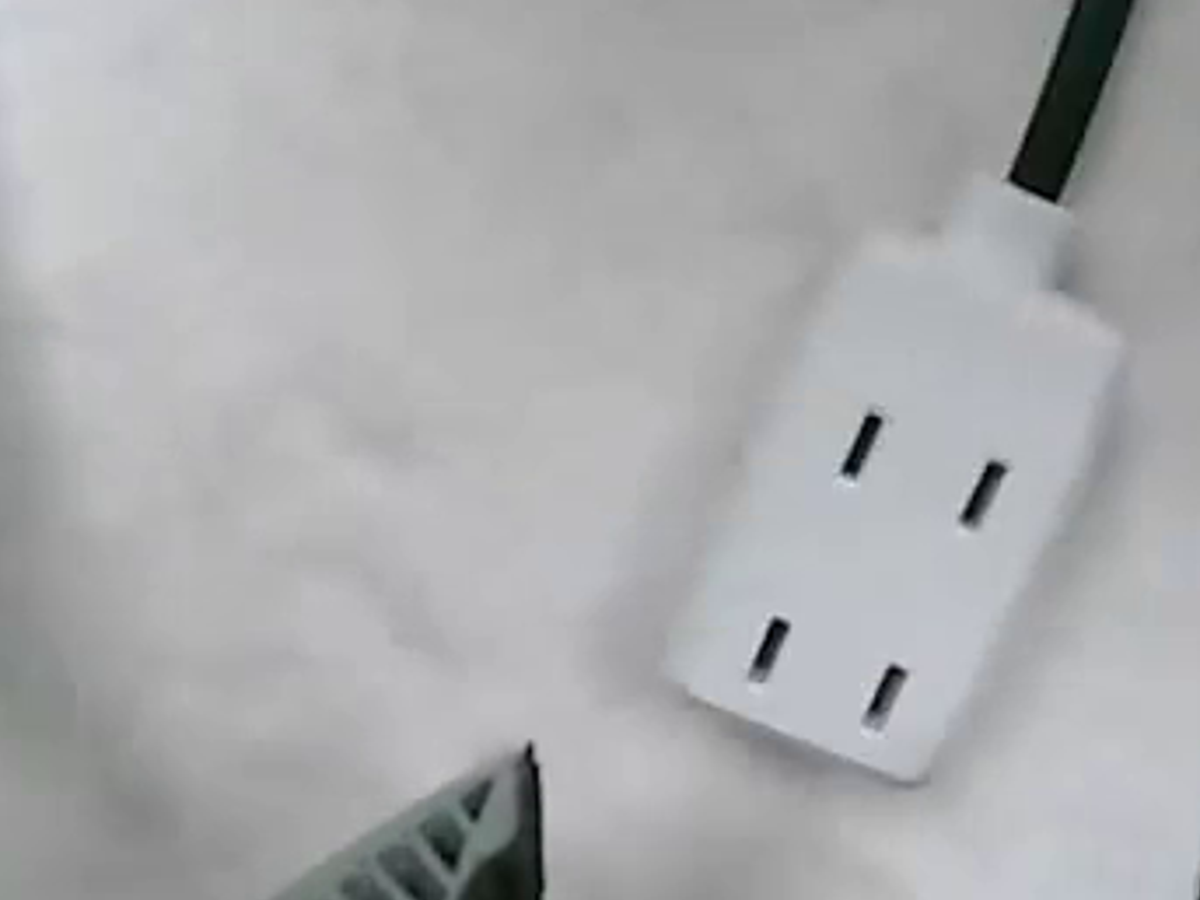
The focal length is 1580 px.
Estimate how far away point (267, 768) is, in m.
0.18
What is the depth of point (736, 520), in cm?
15.7
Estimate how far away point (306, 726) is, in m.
0.18
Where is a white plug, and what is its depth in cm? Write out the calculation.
Pixel: (921, 453)
Edge pixels: (778, 734), (1049, 204)
Apparent size = sqrt((1049 - 778)^2 + (734 - 204)^2) = 595 px
Physical size ≈ 5.9 cm
Distance from the camera = focal length * physical size / apparent size = 1580 * 5.9 / 595 = 15.7 cm
